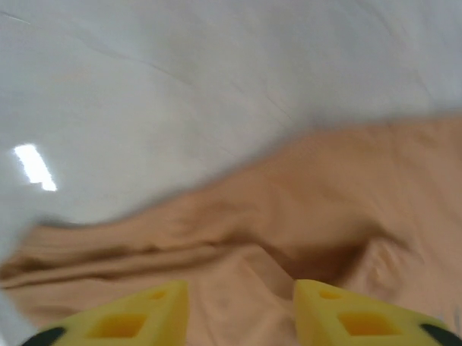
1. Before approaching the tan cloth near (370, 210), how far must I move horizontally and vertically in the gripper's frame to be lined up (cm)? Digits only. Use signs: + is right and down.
9.0, 3.4
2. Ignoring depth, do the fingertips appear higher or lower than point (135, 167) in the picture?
Lower
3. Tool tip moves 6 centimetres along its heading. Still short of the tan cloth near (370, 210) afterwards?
Yes
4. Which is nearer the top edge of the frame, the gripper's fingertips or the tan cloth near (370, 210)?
The tan cloth near (370, 210)
